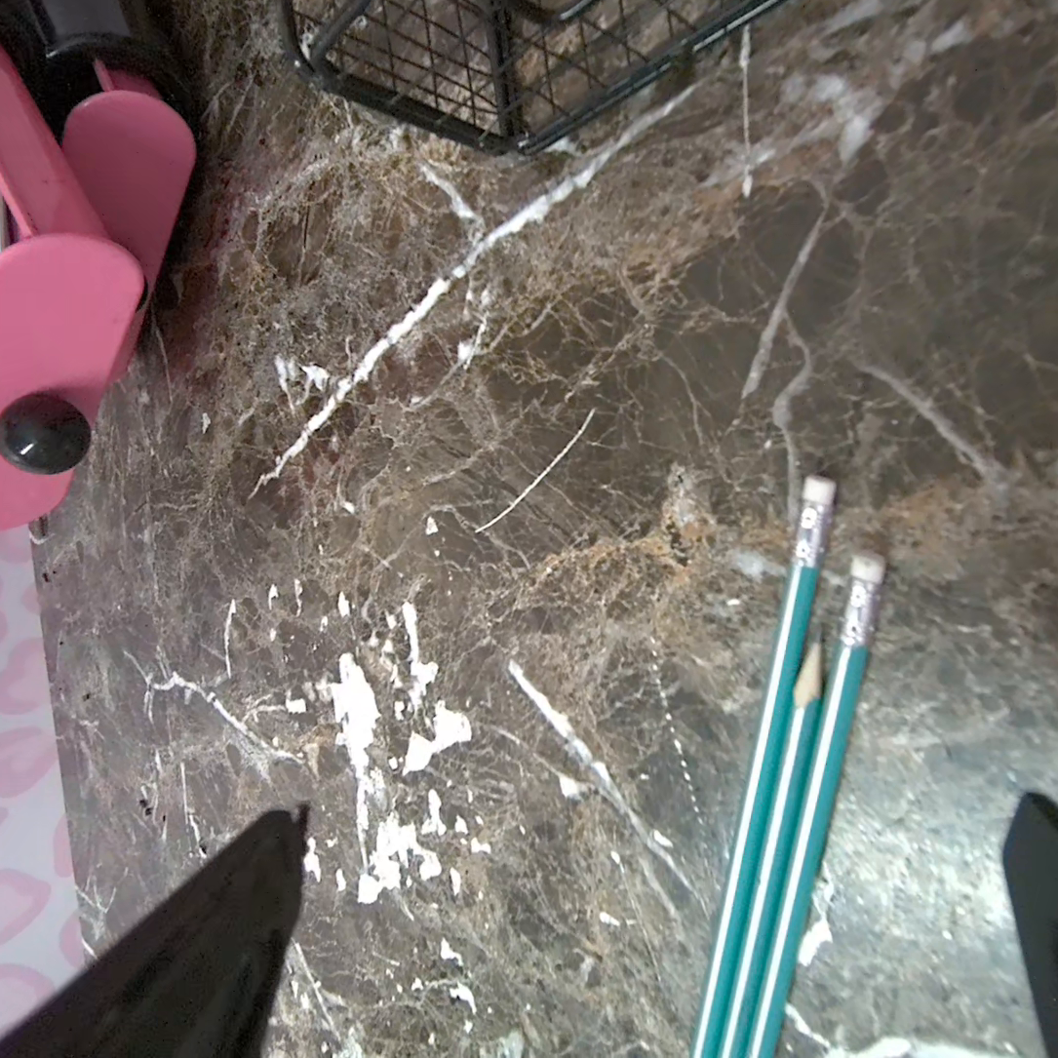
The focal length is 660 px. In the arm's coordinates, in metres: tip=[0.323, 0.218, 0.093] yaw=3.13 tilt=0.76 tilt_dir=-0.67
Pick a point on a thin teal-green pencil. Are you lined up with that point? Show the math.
Thin teal-green pencil: pixel (804, 719)
Spot straight below the gripper: (835, 699)
Error right in the picture ≈ -0.007 m
Error up in the picture ≈ -0.006 m
Picture right, in the arm's axes = (cos(yaw), sin(yaw)) = (cos(3.13), sin(3.13)) = (-1.000, 0.012)
Picture up, in the arm's axes = (-sin(yaw), cos(yaw)) = (-0.012, -1.000)
Move = error right × picture right + error up × picture up = -0.007 × (-1.000, 0.012) + (-0.006) × (-0.012, -1.000) = (0.007, 0.006) m
Target = tip + move = (0.323, 0.218) + (0.007, 0.006) = (0.330, 0.224) m
Length of the move = √(0.007² + 0.006²) = 0.009 m
Lined up (within 0.02 m)? 0.009 < 0.02, so yes
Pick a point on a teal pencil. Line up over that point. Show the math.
Teal pencil: pixel (817, 490)
Spot straight below the gripper: (835, 699)
Error right in the picture ≈ -0.005 m
Error up in the picture ≈ 0.046 m
Picture right, in the arm's axes = (cos(yaw), sin(yaw)) = (cos(3.13), sin(3.13)) = (-1.000, 0.012)
Picture up, in the arm's axes = (-sin(yaw), cos(yaw)) = (-0.012, -1.000)
Move = error right × picture right + error up × picture up = -0.005 × (-1.000, 0.012) + 0.046 × (-0.012, -1.000) = (0.004, -0.046) m
Target = tip + move = (0.323, 0.218) + (0.004, -0.046) = (0.327, 0.172) m
Length of the move = √(0.004² + (-0.046)²) = 0.046 m
Lined up before moving (within 0.02 m)? 0.046 ≥ 0.02, so no
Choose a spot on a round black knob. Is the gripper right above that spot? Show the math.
Round black knob: pixel (44, 434)
Spot straight below the gripper: (835, 699)
Error right in the picture ≈ -0.293 m
Error up in the picture ≈ 0.060 m
Picture right, in the arm's axes = (cos(yaw), sin(yaw)) = (cos(3.13), sin(3.13)) = (-1.000, 0.012)
Picture up, in the arm's axes = (-sin(yaw), cos(yaw)) = (-0.012, -1.000)
Move = error right × picture right + error up × picture up = -0.293 × (-1.000, 0.012) + 0.060 × (-0.012, -1.000) = (0.292, -0.064) m
Target = tip + move = (0.323, 0.218) + (0.292, -0.064) = (0.615, 0.154) m
Length of the move = √(0.292² + (-0.064)²) = 0.299 m
Lined up (within 0.02 m)? 0.299 ≥ 0.02, so no
